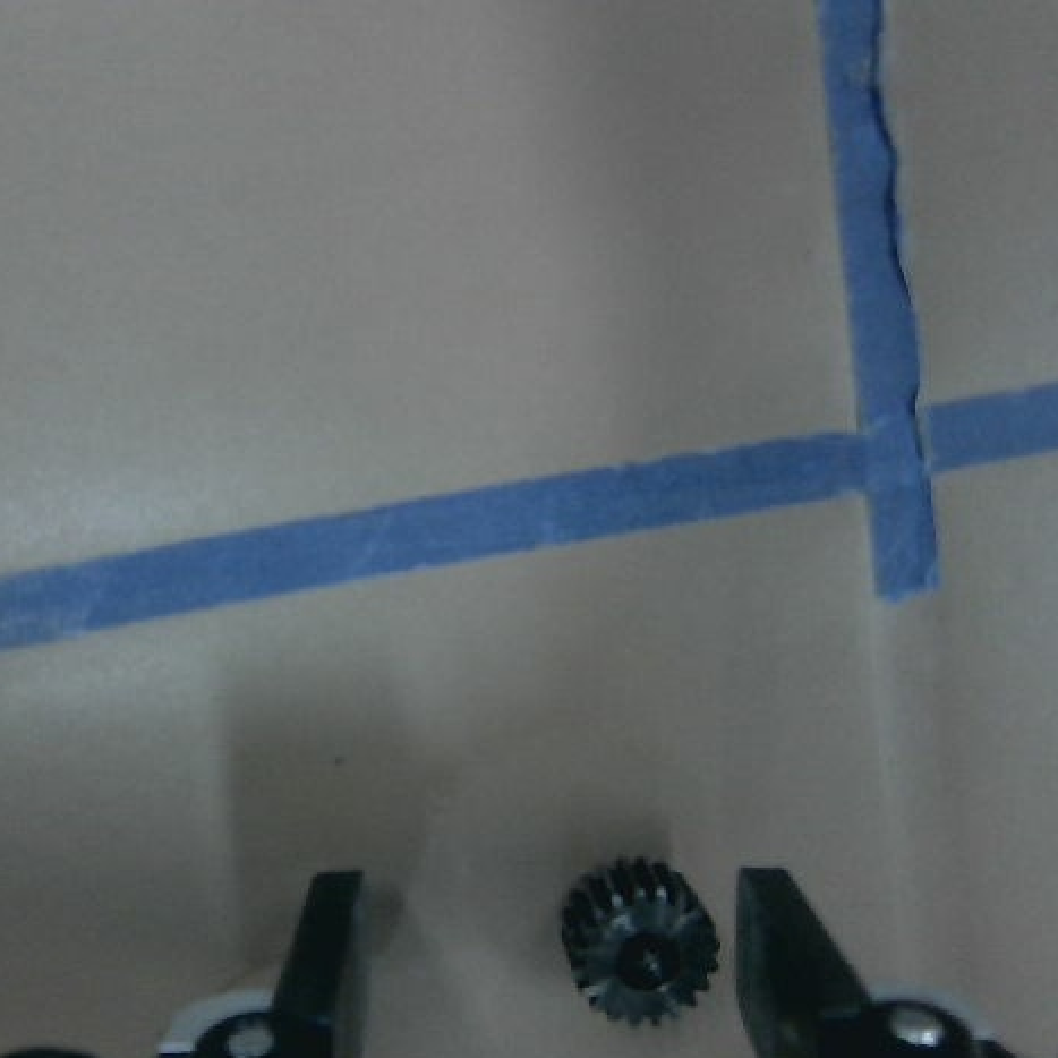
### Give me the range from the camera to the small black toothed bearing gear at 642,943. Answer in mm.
152 millimeters

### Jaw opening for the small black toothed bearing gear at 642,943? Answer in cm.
2.1 centimeters

